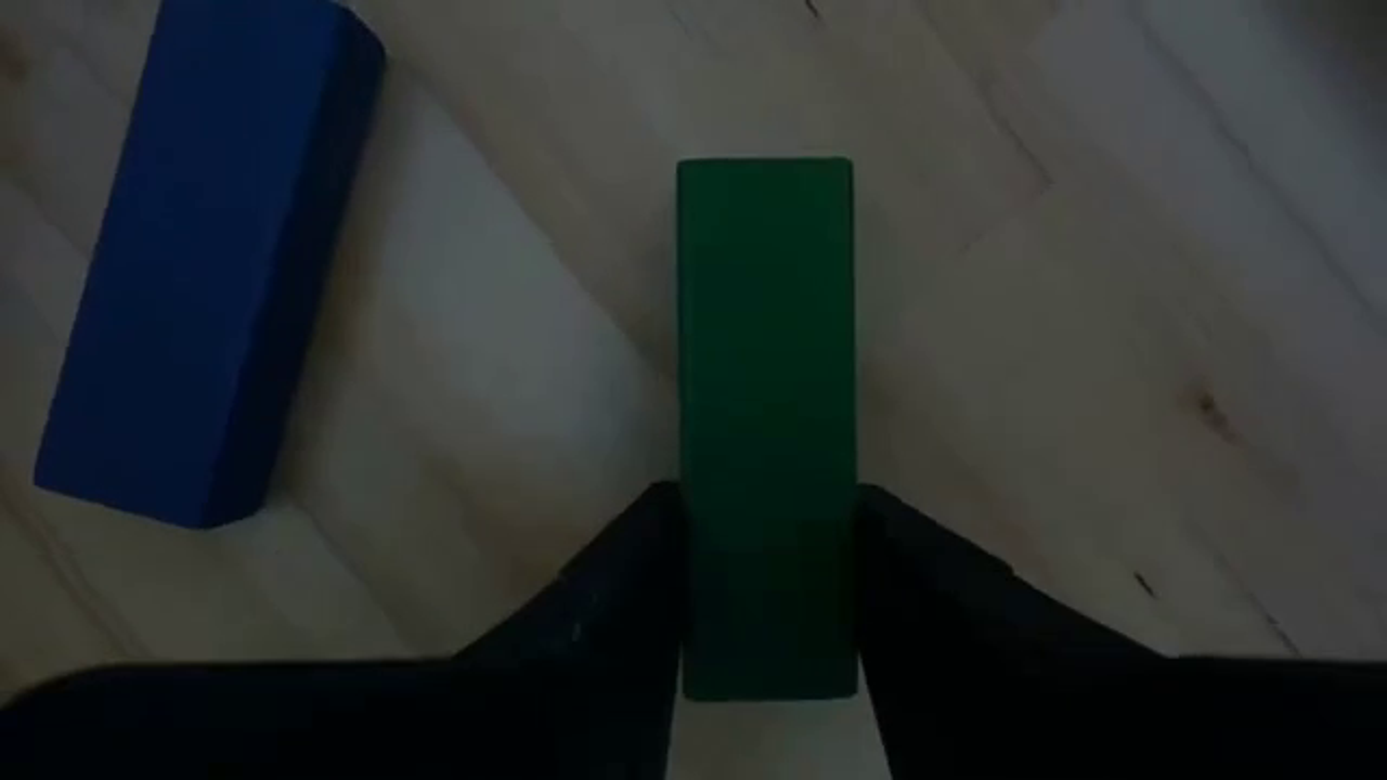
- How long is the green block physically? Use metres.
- 0.071 m
